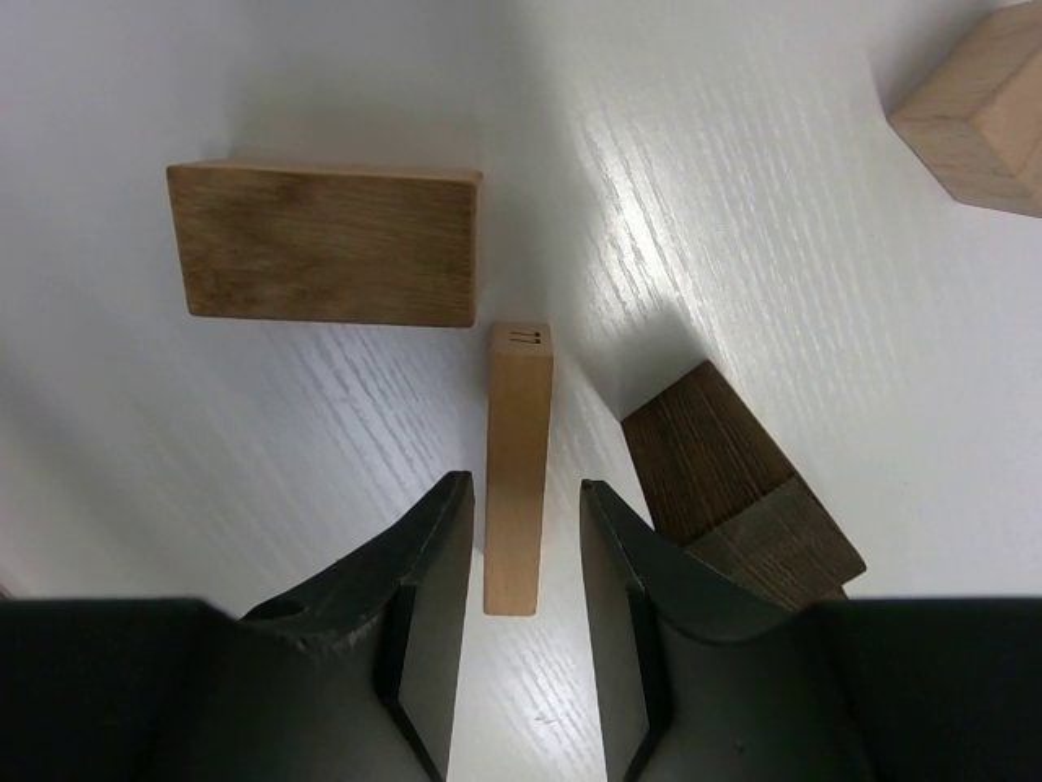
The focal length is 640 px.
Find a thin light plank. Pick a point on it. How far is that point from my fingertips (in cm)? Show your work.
Where the fingertips would meet: pixel (520, 492), depth ≈ 14.9 cm
Thin light plank: pixel (521, 426), depth ≈ 14.7 cm
Forward = object depth - fingertip depth = 14.7 - 14.9 = -0.2 cm
Right of the fingertips ≈ 0.0 cm
Down from the fingertips ≈ -1.5 cm
Straight-line distance = sqrt(forward^2 + right^2 + down^2) = sqrt((-0.2)^2 + 0.0^2 + (-1.5)^2) = 1.5 cm
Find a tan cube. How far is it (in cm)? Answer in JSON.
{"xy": [977, 106], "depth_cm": 12.0}
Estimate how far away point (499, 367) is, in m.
0.141
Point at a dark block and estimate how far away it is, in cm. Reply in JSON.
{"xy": [717, 465], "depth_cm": 13.1}
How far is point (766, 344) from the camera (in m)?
0.168
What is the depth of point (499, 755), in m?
0.227
